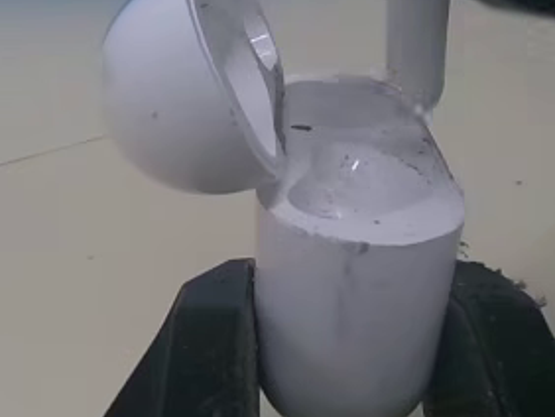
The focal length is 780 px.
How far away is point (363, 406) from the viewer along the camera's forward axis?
77mm

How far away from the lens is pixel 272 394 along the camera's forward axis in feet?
0.27

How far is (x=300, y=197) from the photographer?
0.241 feet

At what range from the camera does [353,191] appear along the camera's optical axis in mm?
73

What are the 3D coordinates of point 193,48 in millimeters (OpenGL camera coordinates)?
(-7, 13, -64)

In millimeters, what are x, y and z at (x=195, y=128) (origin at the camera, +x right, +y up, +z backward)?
(-7, 7, -67)

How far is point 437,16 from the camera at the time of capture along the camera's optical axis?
8.3 cm

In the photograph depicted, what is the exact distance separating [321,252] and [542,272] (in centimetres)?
22.1

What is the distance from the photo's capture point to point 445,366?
7.7 centimetres

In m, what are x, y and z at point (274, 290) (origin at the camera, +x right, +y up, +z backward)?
(0.000, -0.008, -0.076)

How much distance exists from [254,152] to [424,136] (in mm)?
21

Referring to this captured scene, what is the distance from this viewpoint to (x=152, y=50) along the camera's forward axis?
0.214 feet

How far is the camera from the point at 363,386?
76 mm

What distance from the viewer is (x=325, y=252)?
7.0 centimetres
